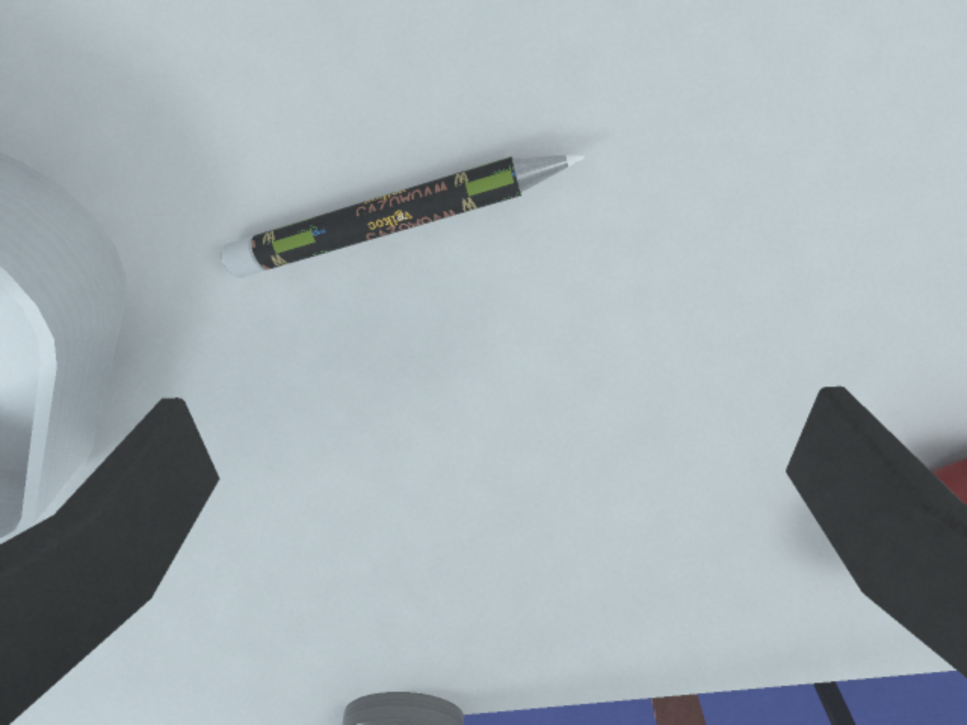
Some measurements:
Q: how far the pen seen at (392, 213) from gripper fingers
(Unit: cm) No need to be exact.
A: I estimate 8 cm.
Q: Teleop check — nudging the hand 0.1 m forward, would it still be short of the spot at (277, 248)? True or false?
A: false
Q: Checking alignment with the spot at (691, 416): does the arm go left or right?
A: Going by the photo, right.
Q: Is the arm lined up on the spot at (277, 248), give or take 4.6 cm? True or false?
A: false
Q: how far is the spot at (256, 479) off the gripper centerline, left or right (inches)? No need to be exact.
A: 4 in left, more or less.
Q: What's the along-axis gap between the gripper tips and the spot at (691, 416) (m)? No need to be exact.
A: Roughly 0.09 m ahead of the tips.
